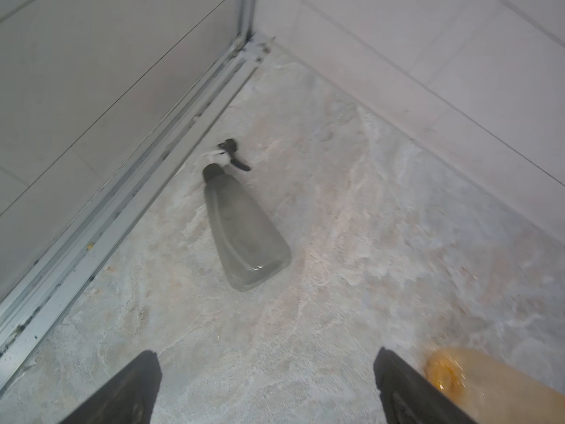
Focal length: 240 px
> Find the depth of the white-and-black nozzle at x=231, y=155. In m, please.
The depth is 0.361 m.
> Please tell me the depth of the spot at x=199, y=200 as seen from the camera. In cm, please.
Looks like 33.2 cm.
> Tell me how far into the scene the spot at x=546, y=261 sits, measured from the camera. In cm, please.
Maybe 47.8 cm.
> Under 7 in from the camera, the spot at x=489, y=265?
No.
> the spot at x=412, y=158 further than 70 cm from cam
No.
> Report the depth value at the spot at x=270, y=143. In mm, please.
Depth: 390 mm.
